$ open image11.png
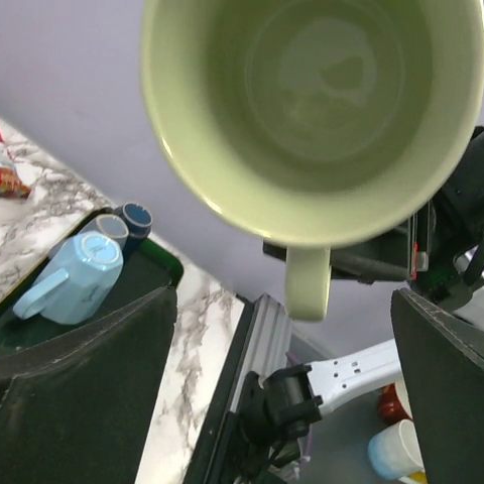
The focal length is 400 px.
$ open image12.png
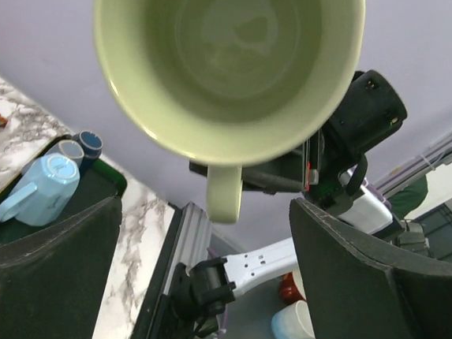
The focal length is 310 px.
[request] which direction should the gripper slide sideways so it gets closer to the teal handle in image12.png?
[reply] left
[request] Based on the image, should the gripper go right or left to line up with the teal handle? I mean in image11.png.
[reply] left
